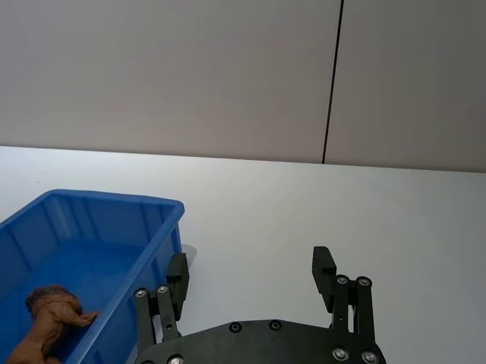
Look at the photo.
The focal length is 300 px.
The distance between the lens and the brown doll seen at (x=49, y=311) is 250 millimeters.
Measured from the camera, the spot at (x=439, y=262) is 348 millimeters away.
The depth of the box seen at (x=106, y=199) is 347 millimeters.
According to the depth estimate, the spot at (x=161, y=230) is 294 millimeters from the camera.
